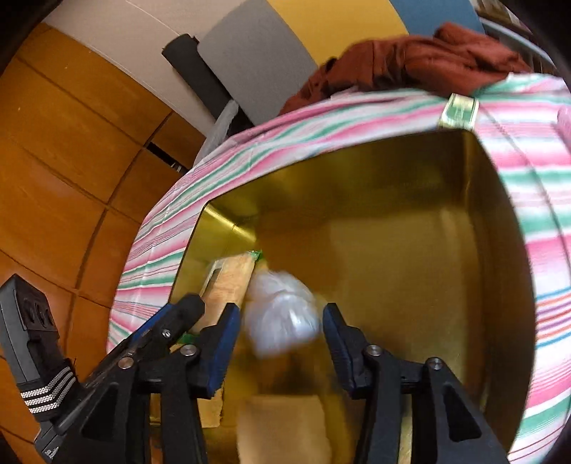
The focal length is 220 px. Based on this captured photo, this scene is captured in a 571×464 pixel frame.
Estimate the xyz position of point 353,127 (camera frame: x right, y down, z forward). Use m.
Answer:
(0.089, -0.148, 0.226)

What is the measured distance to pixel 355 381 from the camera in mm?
64

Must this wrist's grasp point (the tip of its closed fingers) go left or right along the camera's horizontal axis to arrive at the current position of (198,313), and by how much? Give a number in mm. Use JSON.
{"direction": "left", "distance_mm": 57}

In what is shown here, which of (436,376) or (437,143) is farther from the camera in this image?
(437,143)

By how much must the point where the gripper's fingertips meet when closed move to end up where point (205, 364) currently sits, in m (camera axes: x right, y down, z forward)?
(-0.030, 0.007, -0.058)

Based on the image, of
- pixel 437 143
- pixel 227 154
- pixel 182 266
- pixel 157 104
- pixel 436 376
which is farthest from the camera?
pixel 157 104

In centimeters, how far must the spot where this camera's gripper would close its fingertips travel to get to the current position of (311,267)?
6.3

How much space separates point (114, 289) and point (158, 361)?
34.53 inches

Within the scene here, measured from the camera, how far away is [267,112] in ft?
2.56

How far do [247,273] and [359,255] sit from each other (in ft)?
0.33

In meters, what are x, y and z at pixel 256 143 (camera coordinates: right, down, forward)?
(-0.043, -0.187, 0.354)

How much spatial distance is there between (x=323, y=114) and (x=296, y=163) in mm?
173

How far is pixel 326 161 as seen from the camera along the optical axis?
0.16 m

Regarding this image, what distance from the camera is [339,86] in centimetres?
26.7

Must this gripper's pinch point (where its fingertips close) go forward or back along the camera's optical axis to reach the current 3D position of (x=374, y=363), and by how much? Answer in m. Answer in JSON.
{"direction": "back", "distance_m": 0.060}

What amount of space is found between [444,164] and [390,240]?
0.244 ft

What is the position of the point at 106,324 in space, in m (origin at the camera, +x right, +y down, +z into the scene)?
(-0.680, 0.293, 0.618)

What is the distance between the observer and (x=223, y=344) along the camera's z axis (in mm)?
87

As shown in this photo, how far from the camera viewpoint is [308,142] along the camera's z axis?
0.862ft

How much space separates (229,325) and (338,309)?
0.181 feet

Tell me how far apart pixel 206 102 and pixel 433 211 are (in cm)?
110.3

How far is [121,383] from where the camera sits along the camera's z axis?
5.1cm

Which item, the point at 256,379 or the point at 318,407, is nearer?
the point at 318,407

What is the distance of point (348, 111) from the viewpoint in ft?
0.81

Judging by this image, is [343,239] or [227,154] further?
[227,154]

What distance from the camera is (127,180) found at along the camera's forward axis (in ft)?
2.60

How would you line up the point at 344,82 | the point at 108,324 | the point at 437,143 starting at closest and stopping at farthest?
the point at 437,143 → the point at 344,82 → the point at 108,324
